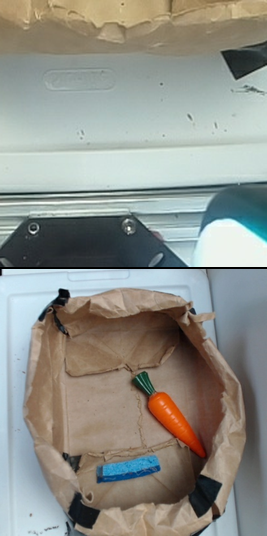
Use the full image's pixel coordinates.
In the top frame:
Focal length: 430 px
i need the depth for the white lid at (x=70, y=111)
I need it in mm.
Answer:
Maybe 294 millimetres.
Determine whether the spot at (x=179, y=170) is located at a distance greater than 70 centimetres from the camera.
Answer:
Nope
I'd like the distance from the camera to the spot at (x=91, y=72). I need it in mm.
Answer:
About 296 millimetres from the camera.
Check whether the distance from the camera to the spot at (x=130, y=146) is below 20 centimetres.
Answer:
Nope
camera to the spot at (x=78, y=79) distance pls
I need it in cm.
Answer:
It's roughly 29.5 centimetres from the lens.
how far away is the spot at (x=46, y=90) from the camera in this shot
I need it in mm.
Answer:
Estimated at 290 millimetres.
